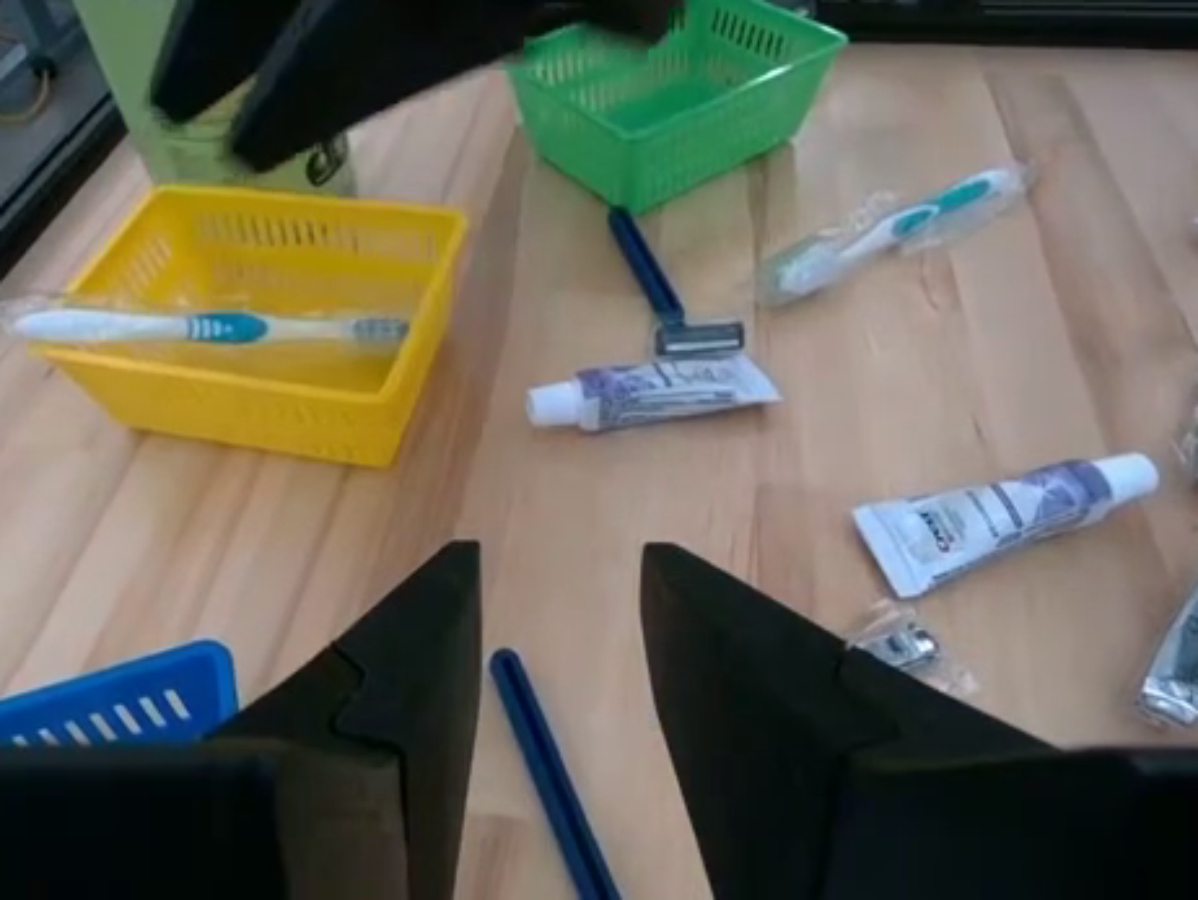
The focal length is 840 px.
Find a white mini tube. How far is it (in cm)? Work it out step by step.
Location: (934, 535)
Edge pixels: (875, 554), (1148, 495)
Apparent size = √((1148 − 875)² + (554 − 495)²) = 279 px
Real size ≈ 9.8 cm
Depth = focal length × real size / apparent size = 840 × 9.8 / 279 = 29.5 cm
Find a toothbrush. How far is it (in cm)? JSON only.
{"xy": [825, 255], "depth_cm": 40.0}
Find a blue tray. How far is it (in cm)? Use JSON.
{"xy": [156, 701], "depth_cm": 23.3}
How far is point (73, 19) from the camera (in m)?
2.671
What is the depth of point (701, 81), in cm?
52.2
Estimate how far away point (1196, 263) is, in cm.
38.9
